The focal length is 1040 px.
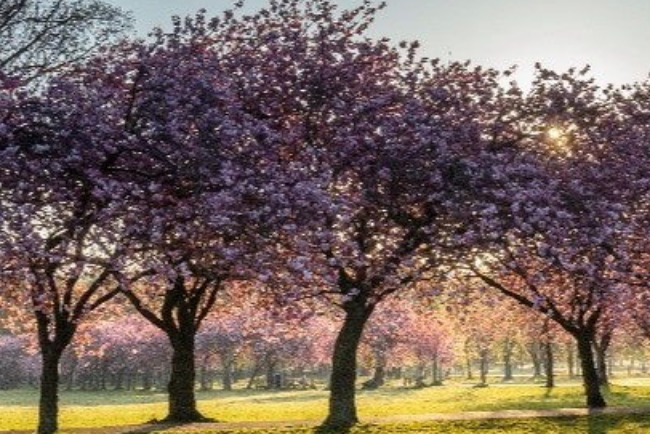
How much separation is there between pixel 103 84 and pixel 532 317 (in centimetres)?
2834

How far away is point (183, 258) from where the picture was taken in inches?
1128

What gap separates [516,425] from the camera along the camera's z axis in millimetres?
30708

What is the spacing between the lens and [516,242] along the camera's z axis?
2994 cm

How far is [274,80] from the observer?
29.3m

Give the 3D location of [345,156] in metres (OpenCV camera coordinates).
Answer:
(0.56, -1.69, 28.65)

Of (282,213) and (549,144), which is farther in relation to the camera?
(549,144)

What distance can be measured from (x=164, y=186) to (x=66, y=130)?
281 centimetres

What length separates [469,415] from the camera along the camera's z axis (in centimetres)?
3593

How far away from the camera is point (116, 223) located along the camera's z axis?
27100 millimetres

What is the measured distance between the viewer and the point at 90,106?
2665 centimetres

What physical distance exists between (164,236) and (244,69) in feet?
17.8

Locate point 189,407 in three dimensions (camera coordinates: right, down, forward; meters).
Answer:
(-4.71, 6.64, 37.12)

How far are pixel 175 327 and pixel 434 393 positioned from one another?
33.4m

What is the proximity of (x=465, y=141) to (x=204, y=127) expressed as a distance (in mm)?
7743

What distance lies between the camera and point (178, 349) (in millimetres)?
37687

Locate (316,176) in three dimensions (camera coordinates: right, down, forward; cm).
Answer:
(-22, -107, 2738)

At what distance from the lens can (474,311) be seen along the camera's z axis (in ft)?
160

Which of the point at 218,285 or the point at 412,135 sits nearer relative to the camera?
the point at 412,135

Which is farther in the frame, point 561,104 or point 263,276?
point 561,104

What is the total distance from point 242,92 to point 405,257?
6.75m
